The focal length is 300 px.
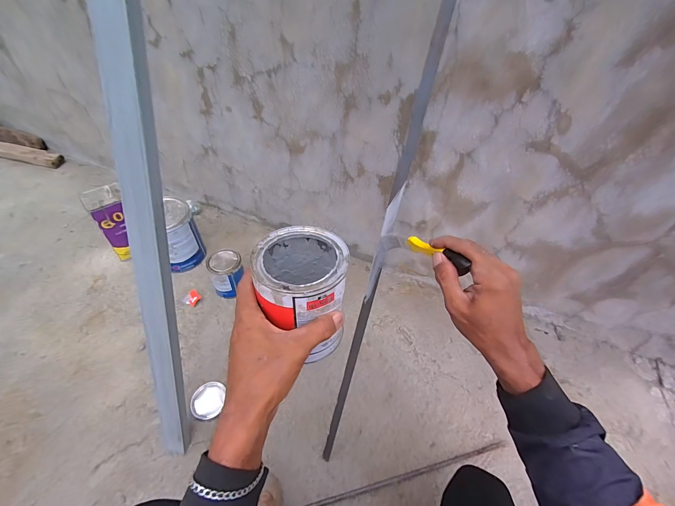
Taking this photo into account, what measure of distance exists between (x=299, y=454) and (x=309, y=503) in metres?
0.096

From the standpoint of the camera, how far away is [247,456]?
0.244 metres

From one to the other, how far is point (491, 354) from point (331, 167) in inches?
28.26

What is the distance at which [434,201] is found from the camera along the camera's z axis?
849mm

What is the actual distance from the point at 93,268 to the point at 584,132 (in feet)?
4.610

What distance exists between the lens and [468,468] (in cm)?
56.7

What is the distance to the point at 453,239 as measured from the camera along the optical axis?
1.088ft

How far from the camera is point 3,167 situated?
1.279 meters

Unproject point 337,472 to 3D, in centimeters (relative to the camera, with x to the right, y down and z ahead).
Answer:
(-0.1, 51.8, 70.8)

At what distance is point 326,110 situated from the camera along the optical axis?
0.787 meters

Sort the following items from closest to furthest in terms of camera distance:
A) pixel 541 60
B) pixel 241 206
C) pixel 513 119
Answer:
pixel 541 60
pixel 513 119
pixel 241 206

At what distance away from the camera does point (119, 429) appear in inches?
28.69

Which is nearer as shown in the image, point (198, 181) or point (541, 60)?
point (541, 60)

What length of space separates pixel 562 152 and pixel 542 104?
119mm

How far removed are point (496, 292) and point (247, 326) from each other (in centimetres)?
24.5

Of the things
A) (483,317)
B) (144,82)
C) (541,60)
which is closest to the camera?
(483,317)

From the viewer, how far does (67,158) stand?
1354 mm

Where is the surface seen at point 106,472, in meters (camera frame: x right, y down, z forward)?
(-0.517, 0.491, 0.672)

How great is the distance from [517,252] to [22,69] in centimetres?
183.3

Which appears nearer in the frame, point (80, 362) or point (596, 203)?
point (596, 203)

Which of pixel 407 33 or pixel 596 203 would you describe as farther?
pixel 596 203

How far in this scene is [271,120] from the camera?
0.869 metres

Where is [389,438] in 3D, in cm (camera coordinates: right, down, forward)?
(13.1, 46.9, 75.8)
